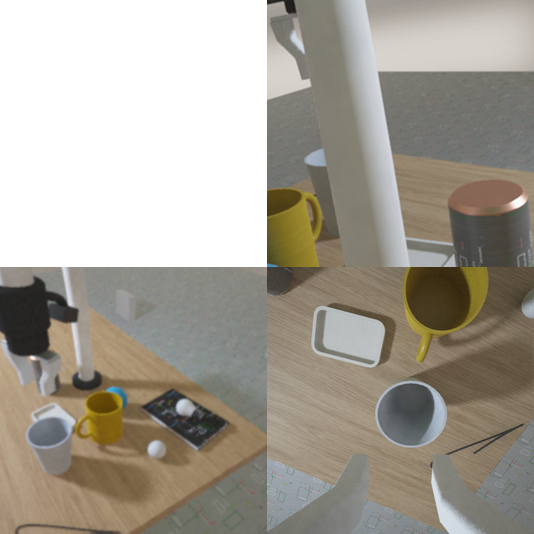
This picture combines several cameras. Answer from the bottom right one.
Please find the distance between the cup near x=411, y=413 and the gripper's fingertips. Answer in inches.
7.4

